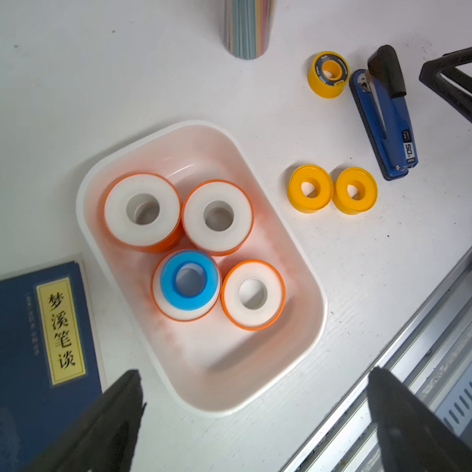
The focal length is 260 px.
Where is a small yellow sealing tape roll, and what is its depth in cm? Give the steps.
Position in the image: (329, 71)
Opposite edges: (319, 95), (337, 54)
Span in pixels = √((337 − 319)² + (95 − 54)²) = 45 px
True span ≈ 5.9 cm
Distance = focal length × true span / span in pixels = 260 × 5.9 / 45 = 34.1 cm
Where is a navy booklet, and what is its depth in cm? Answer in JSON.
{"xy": [20, 364], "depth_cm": 25.2}
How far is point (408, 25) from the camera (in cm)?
42.2
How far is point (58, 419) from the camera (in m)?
0.25
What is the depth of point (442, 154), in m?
0.39
